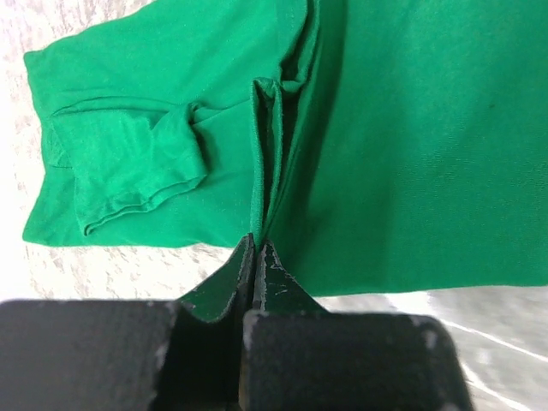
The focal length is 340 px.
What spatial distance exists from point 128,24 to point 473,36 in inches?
9.83

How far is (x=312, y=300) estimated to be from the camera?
8.4 centimetres

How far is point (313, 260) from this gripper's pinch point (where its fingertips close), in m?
0.056

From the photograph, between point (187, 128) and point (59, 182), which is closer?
point (187, 128)

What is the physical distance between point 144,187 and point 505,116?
0.244m

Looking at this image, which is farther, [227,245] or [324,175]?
[227,245]

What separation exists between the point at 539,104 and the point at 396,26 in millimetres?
77

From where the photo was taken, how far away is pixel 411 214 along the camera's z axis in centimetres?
17.9

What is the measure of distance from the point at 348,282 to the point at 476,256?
6.7 centimetres

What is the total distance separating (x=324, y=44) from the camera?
7.00 inches

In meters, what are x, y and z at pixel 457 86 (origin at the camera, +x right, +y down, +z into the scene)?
(0.091, -0.059, 0.163)

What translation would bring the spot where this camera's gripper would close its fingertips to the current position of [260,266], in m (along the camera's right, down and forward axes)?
(0.002, 0.002, -0.040)

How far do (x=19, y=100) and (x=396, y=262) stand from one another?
1.455 feet

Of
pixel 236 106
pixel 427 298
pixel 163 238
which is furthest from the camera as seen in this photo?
pixel 163 238

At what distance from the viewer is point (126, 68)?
27.5cm

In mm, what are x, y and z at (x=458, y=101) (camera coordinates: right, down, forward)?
(92, -52, 164)

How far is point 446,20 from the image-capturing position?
0.160m

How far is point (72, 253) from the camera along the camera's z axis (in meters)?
0.361

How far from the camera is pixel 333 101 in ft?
0.614

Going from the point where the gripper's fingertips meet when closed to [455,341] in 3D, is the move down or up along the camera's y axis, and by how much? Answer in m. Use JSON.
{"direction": "down", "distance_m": 0.057}

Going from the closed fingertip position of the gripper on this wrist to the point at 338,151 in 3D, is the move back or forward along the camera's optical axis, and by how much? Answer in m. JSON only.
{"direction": "forward", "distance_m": 0.042}

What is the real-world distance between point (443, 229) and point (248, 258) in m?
0.112

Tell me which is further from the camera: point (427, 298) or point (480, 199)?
point (427, 298)

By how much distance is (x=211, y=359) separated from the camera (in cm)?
5.1

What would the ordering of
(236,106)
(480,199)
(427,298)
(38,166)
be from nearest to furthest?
(480,199)
(427,298)
(236,106)
(38,166)

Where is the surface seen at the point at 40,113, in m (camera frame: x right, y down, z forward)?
(-0.242, -0.098, 0.345)

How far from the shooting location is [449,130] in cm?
16.7
